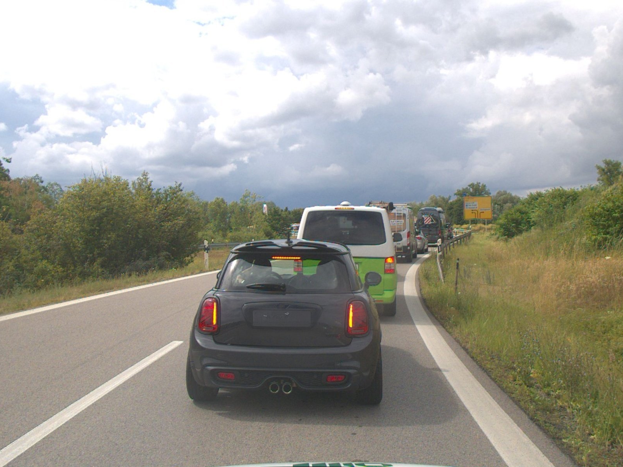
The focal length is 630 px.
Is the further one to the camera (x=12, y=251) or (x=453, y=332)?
(x=12, y=251)

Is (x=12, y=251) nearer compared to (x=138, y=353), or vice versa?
(x=138, y=353)

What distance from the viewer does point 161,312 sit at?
1165cm

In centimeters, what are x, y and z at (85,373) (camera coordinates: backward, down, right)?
(-674, 143, -243)

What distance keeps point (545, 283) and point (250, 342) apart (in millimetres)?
10662

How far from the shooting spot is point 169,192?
33.9m

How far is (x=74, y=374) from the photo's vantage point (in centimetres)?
667

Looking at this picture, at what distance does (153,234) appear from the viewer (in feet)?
96.8

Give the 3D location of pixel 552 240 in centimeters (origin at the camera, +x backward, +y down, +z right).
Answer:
(-3213, 33, 1229)

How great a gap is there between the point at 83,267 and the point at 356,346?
24.6 meters

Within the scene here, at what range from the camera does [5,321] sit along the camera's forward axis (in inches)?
415

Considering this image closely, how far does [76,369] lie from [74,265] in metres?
21.9

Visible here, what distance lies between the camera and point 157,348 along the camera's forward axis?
8278 mm

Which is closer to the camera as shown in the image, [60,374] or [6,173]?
[60,374]

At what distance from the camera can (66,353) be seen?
7785 mm

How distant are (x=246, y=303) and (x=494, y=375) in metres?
3.17

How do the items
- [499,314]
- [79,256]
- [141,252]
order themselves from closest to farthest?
[499,314]
[79,256]
[141,252]

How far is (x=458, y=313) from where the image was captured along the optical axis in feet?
38.7

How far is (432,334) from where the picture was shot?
941cm

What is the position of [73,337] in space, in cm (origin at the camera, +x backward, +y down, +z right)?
(-902, 142, -342)

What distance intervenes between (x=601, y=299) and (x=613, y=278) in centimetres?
67

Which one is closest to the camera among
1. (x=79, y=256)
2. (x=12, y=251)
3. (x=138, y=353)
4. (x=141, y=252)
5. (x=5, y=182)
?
(x=138, y=353)

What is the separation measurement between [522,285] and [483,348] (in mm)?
9269
